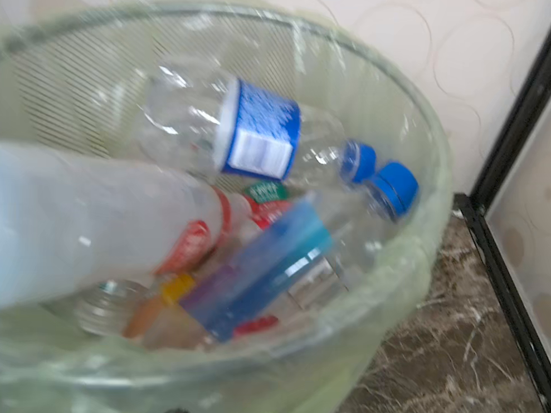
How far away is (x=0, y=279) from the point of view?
0.147 m

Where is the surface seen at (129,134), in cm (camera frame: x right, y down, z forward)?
(-10.2, -5.0, 31.8)

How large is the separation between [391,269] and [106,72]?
24.1cm

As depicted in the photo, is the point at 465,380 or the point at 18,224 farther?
the point at 465,380

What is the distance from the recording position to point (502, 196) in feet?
1.776

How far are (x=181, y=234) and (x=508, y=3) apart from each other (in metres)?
0.422

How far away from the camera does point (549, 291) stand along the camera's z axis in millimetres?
433

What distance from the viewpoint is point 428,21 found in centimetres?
40.4

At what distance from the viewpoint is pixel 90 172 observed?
0.177 meters

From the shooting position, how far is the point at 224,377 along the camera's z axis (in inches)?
4.78

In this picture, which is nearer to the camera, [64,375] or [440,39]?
[64,375]

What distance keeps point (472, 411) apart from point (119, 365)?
0.378m

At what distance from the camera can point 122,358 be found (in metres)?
0.125

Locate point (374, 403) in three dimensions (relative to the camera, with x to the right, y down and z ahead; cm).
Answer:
(10.3, 19.2, 37.3)

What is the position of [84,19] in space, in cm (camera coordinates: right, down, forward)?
(-11.2, -10.9, 27.5)

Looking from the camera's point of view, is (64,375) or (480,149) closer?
(64,375)

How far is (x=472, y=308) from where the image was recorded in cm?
43.0

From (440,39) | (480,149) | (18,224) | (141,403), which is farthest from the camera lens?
(480,149)

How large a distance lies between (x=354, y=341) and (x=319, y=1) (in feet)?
1.211

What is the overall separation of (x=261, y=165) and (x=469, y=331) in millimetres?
336

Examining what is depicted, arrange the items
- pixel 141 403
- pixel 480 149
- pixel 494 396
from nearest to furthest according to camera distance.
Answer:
pixel 141 403 → pixel 494 396 → pixel 480 149

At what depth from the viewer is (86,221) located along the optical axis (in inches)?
6.38

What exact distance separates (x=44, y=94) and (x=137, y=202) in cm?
12.4
